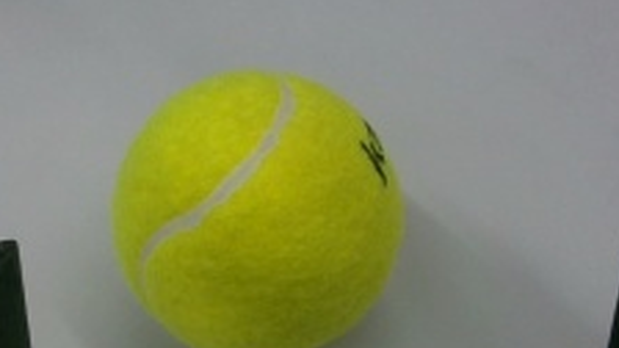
Query: The yellow tennis ball: how wide (millimeters)?
Result: 60 millimetres.
